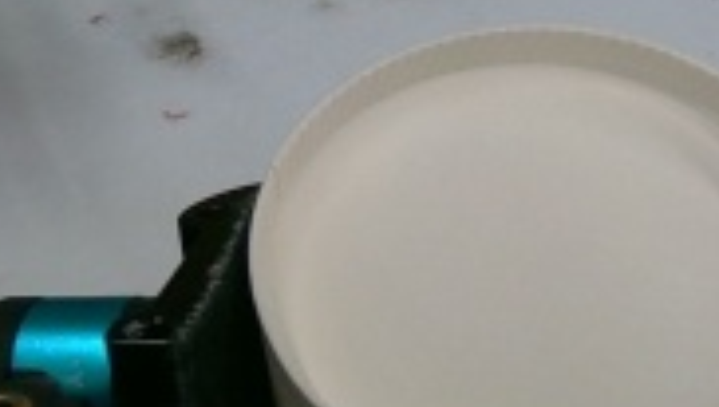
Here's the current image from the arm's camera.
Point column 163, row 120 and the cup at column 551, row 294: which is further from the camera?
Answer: Point column 163, row 120.
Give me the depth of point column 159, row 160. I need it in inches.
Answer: 14.0 inches.
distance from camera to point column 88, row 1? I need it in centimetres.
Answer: 45.7 centimetres.
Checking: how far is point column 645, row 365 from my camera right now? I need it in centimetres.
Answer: 7.8 centimetres.
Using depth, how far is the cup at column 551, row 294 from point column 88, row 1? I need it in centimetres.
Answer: 41.7 centimetres.
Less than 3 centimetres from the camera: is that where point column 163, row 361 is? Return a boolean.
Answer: False
